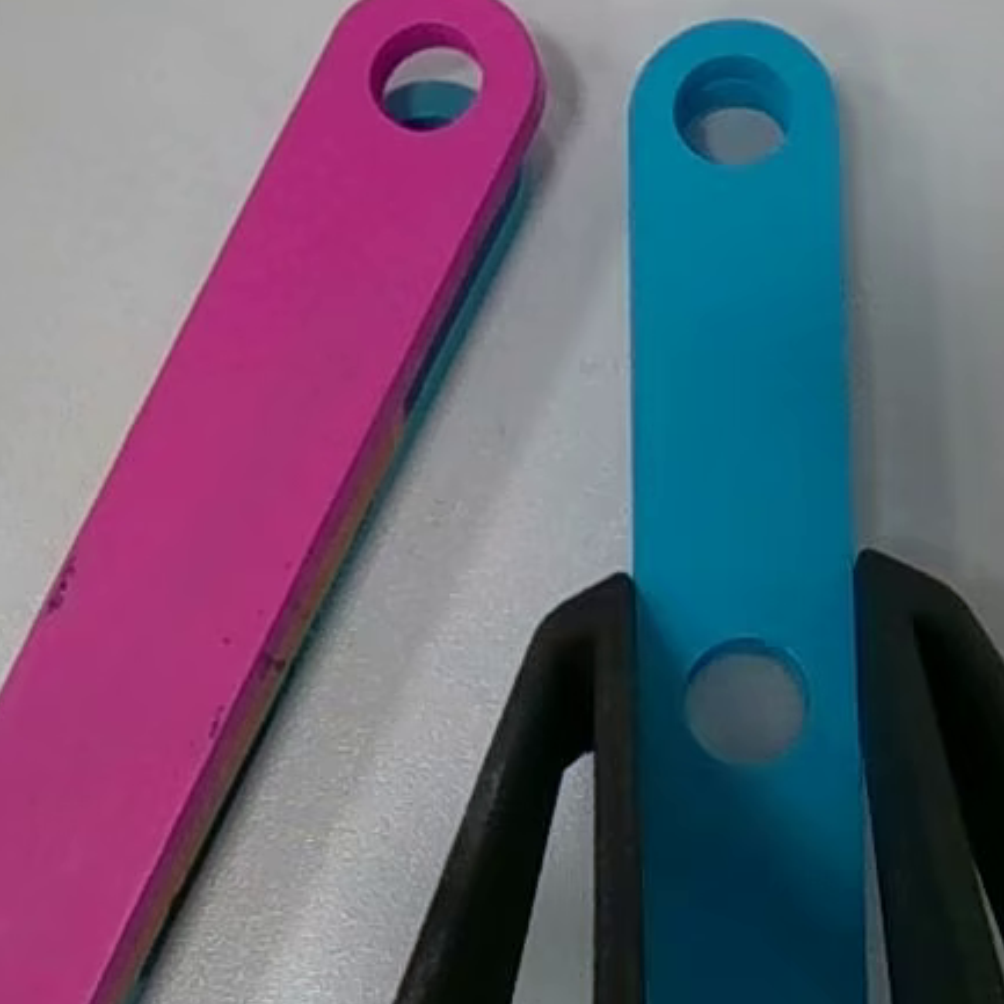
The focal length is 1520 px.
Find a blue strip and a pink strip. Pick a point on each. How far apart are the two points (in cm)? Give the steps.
Blue strip: at (736, 228), depth ≈ 12.7 cm
Pink strip: at (209, 546), depth ≈ 12.6 cm
Gap across the image ≈ 5.2 cm
Depth gap = 12.7 − 12.6 = 0.1 cm
Straight-line distance = √(gap across the image² + depth gap²) = √(5.2² + 0.1²) = 5.2 cm
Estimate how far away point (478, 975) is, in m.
0.095
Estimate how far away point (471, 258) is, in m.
0.130
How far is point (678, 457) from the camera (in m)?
0.125
